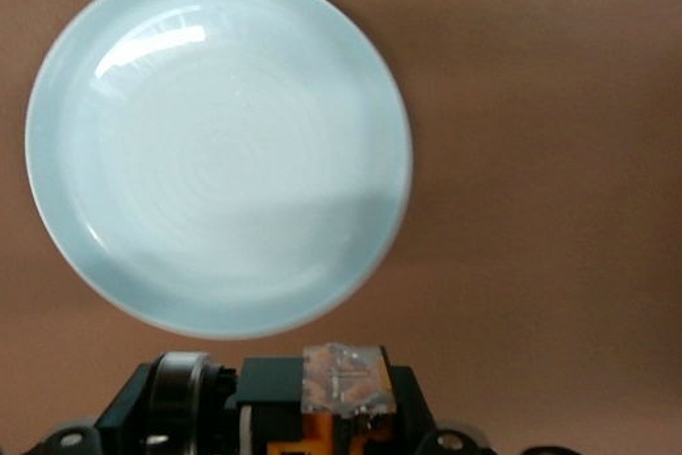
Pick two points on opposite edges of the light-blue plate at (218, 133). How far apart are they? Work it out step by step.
Real span ≈ 18.3 cm
Opposite edges: (26, 150), (410, 150)
Span in pixels = 410 − 26 = 384 px
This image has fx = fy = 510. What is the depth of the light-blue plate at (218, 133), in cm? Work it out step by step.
Distance = focal length × real span ÷ span in pixels = 510 × 18.3 ÷ 384 = 24.3 cm
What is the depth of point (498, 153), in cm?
27.1
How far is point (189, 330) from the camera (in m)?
0.277
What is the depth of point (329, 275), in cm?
27.8
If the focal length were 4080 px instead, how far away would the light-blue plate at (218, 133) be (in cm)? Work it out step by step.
Distance = focal length × real span ÷ span in pixels = 4080 × 18.3 ÷ 384 = 194.4 cm
